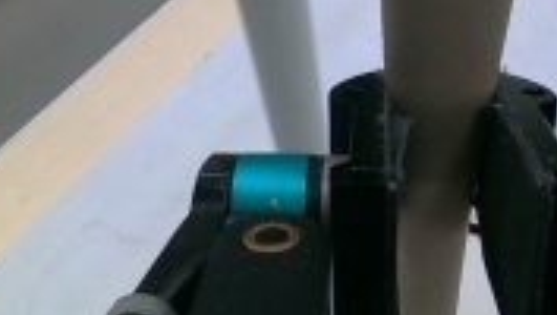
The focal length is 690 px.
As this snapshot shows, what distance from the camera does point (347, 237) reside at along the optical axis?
8.0 centimetres

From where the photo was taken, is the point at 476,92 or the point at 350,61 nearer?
the point at 476,92

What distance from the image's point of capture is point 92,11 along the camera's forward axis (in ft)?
4.804

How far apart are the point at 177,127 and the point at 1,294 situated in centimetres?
14.5

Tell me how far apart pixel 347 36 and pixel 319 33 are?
0.022 meters

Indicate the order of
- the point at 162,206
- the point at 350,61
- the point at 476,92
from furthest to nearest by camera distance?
1. the point at 350,61
2. the point at 162,206
3. the point at 476,92

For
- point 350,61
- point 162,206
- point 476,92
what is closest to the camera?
point 476,92

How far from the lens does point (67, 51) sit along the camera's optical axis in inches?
55.55

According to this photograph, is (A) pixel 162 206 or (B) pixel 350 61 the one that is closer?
(A) pixel 162 206

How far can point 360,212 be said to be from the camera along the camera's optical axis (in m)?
0.078

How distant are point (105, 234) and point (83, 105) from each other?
10.8 cm

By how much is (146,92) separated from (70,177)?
0.079 meters

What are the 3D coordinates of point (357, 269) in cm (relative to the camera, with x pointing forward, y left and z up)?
(8.1, -0.9, -1.3)

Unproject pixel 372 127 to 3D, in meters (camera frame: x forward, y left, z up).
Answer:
(0.089, -0.013, 0.004)

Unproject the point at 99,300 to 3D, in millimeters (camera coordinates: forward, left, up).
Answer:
(421, 102, -82)

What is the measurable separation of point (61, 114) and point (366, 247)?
454 mm

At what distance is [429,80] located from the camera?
9.0cm

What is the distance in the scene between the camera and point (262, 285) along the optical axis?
0.065 meters

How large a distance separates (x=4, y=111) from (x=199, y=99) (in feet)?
3.171

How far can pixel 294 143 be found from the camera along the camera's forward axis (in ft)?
0.731

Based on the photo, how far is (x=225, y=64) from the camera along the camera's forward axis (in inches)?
19.96

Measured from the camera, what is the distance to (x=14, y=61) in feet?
4.630
